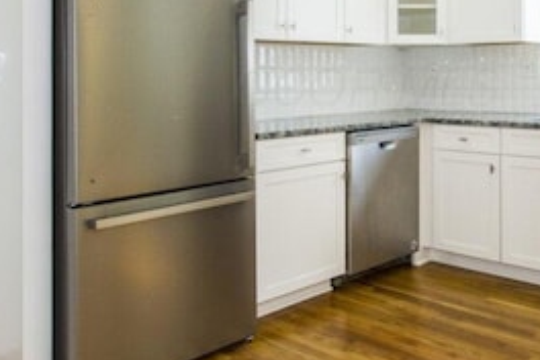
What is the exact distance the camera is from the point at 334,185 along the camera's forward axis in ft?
12.0

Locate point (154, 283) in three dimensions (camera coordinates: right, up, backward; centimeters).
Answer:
(-43, -39, -278)

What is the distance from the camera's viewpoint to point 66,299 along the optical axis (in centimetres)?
263

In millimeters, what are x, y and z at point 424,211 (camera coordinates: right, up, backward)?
(972, -194, -4161)

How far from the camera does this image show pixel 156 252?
2764 millimetres

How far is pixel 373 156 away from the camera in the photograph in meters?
3.81

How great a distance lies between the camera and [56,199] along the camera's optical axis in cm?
263

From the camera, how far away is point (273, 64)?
408cm

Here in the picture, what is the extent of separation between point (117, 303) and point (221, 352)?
0.61 meters

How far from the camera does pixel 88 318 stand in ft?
8.61

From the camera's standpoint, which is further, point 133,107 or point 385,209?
point 385,209

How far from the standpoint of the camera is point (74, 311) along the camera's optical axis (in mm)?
2606

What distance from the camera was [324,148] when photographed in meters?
3.57

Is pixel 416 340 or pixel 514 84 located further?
pixel 514 84

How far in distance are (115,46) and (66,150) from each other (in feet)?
1.36

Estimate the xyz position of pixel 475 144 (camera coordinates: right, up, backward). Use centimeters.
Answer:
(122, 21, -385)

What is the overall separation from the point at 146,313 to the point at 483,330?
5.02 feet

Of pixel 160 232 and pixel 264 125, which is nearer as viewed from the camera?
pixel 160 232

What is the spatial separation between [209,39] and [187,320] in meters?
1.14

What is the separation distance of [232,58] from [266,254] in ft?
3.38

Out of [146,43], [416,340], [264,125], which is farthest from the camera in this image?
[264,125]

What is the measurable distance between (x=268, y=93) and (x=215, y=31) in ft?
4.24

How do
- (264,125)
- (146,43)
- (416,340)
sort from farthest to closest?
(264,125) → (416,340) → (146,43)
